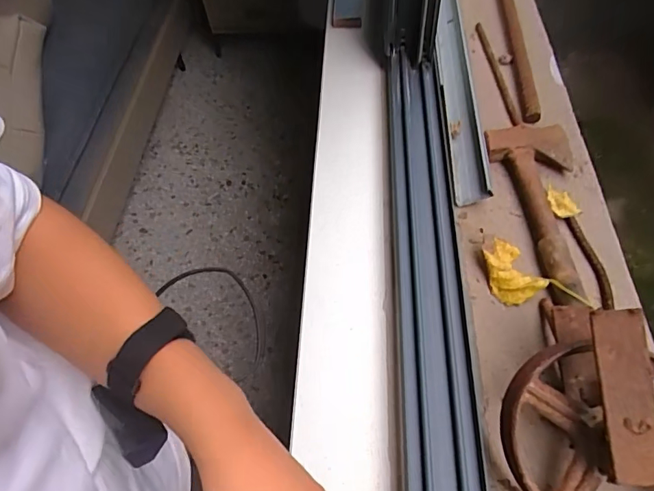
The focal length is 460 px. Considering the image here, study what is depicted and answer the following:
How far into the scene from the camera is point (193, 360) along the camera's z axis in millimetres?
329

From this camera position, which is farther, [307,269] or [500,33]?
[500,33]

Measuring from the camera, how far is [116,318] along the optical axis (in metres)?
0.360

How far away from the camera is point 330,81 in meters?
0.803

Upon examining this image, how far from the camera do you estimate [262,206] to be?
1.785 meters

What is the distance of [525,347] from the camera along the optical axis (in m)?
0.530

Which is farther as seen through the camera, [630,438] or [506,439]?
[506,439]

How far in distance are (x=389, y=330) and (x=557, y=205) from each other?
0.976 feet

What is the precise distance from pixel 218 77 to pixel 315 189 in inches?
68.29

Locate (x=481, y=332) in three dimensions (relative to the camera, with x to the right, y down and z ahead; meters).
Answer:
(0.180, 0.101, 0.539)

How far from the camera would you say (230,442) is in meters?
0.298

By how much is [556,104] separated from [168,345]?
0.731 meters

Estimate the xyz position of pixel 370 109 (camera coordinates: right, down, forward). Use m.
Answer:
(0.071, -0.221, 0.748)

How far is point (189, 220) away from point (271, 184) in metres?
0.350

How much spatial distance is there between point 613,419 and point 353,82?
2.008ft

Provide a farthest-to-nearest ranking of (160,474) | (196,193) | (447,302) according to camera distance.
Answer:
(196,193) > (447,302) > (160,474)

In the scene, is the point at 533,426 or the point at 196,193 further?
the point at 196,193

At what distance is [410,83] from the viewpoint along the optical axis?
78.5 cm

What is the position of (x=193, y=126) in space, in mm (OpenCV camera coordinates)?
(-618, -551, 2139)

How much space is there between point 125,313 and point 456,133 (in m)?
0.551

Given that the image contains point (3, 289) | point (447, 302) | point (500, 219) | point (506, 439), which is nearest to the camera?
point (3, 289)

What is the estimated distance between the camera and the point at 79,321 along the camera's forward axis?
0.355 meters

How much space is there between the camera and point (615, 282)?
57.8cm
